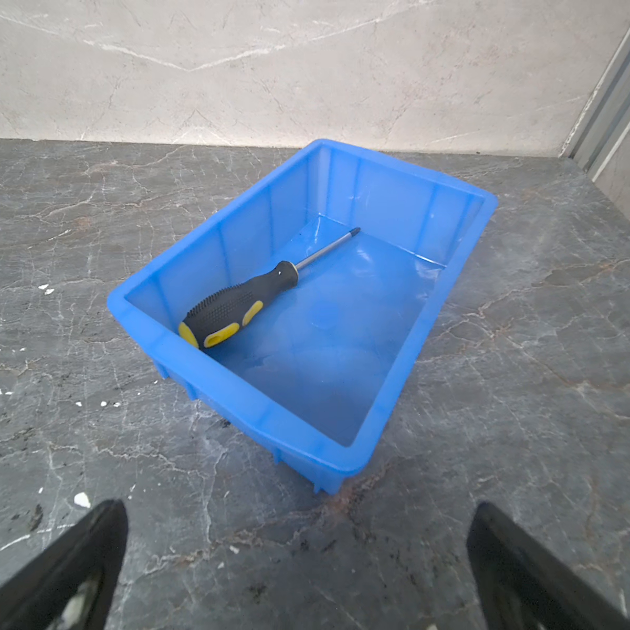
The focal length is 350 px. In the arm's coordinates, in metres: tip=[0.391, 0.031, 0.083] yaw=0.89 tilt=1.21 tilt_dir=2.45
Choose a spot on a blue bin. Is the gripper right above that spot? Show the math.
Blue bin: at (307, 377)
Where the gripper would land: (295, 567)
Gap right in the picture ≈ 0.006 m
Gap up in the picture ≈ 0.086 m
Picture right, in the arm's axes = (cos(yaw), sin(yaw)) = (cos(0.89), sin(0.89)) = (0.629, 0.777)
Picture up, in the arm's axes = (-sin(yaw), cos(yaw)) = (-0.777, 0.629)
Move = gap right × picture right + gap up × picture up = 0.006 × (0.629, 0.777) + 0.086 × (-0.777, 0.629) = (-0.063, 0.059) m
Target = tip + move = (0.391, 0.031) + (-0.063, 0.059) = (0.328, 0.090) m
Distance to move = √((-0.063)² + 0.059²) = 0.086 m
Lined up (within 0.02 m)? 0.086 ≥ 0.02, so no
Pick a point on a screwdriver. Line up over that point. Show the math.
Screwdriver: at (231, 307)
Where the gripper would land: (295, 567)
Gap right in the picture ≈ -0.039 m
Gap up in the picture ≈ 0.116 m
Picture right, in the arm's axes = (cos(yaw), sin(yaw)) = (cos(0.89), sin(0.89)) = (0.629, 0.777)
Picture up, in the arm's axes = (-sin(yaw), cos(yaw)) = (-0.777, 0.629)
Move = gap right × picture right + gap up × picture up = -0.039 × (0.629, 0.777) + 0.116 × (-0.777, 0.629) = (-0.115, 0.043) m
Target = tip + move = (0.391, 0.031) + (-0.115, 0.043) = (0.276, 0.074) m
Distance to move = √((-0.115)² + 0.043²) = 0.123 m
Lined up to begin with (within 0.02 m)? 0.123 ≥ 0.02, so no
